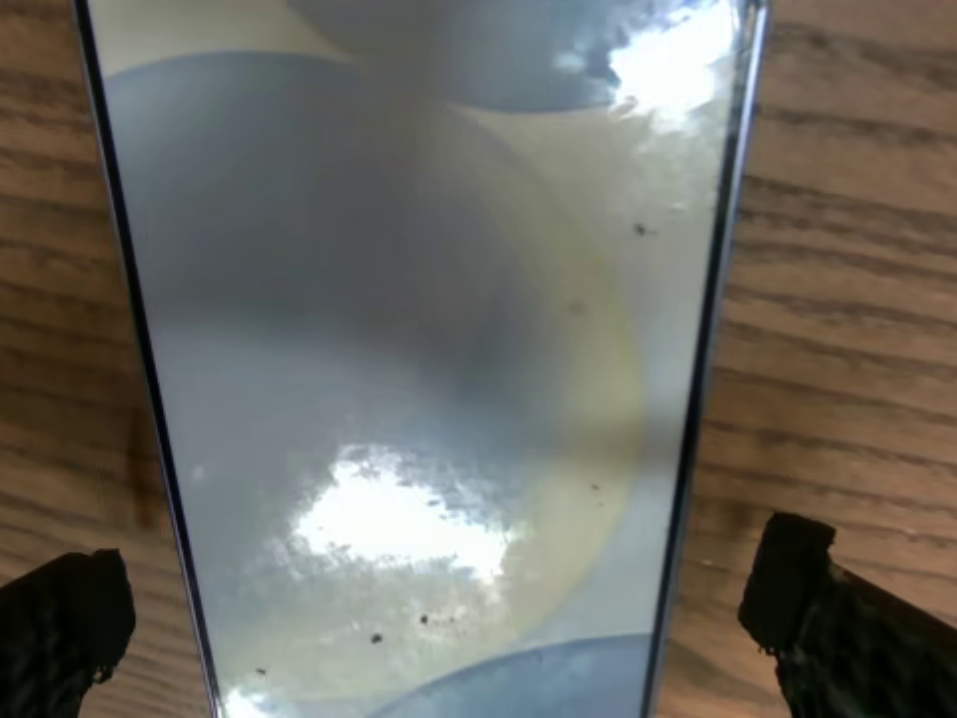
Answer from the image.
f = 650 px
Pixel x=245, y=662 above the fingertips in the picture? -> No.
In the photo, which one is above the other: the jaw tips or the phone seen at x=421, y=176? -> The phone seen at x=421, y=176 appears above the jaw tips in the photo.
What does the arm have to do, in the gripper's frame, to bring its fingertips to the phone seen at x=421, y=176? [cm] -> For the tool tip to get to the phone seen at x=421, y=176, move it 0.2 cm to the right, 5.8 cm up and 1.0 cm forward.
